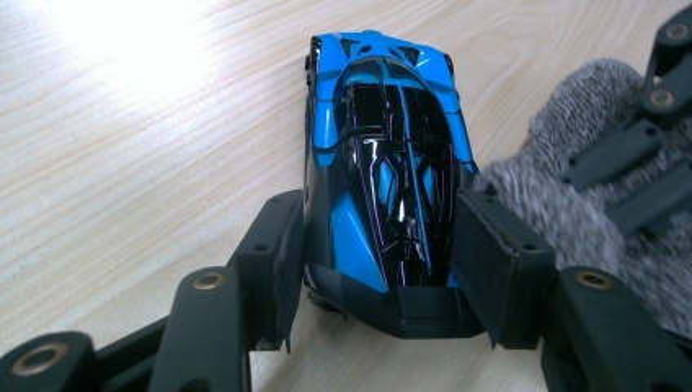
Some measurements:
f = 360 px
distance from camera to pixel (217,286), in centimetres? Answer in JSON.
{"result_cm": 6.5}
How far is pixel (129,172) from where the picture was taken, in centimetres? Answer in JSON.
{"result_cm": 13.9}
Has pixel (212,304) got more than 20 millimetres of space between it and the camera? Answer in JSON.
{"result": true}
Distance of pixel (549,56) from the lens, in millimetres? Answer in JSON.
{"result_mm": 225}
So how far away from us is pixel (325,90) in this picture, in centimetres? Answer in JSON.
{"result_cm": 13.0}
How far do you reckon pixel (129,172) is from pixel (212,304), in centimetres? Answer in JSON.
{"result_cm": 10.4}
